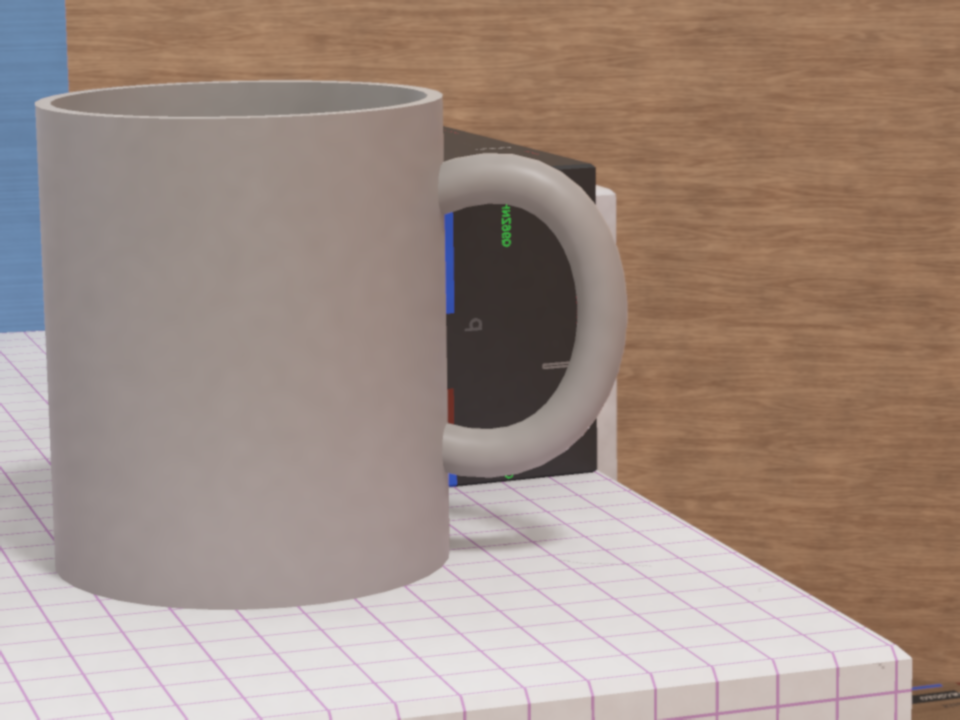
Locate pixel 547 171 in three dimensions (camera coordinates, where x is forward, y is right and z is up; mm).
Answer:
(540, 13, 37)

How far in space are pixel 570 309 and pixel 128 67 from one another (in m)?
2.958

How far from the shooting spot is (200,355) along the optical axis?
1.689ft

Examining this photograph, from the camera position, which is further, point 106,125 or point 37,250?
point 37,250

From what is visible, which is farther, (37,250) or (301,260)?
(37,250)

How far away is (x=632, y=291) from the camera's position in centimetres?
343.1

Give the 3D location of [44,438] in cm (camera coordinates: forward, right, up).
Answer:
(67.8, -10.8, -1.9)

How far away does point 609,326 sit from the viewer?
21.35 inches

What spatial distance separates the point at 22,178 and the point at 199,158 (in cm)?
32.4

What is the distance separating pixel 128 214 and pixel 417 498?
8.1 cm

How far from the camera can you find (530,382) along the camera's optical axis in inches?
24.51

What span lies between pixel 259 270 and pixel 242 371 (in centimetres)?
1.9

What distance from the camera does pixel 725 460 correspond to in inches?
135.66

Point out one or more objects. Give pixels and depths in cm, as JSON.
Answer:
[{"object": "mug", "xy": [277, 337], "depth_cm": 51.5}]

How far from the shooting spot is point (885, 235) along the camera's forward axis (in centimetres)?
335.0

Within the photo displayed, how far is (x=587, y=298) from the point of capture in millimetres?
542

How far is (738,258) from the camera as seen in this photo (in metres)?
3.394

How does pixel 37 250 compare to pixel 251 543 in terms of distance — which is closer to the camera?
pixel 251 543
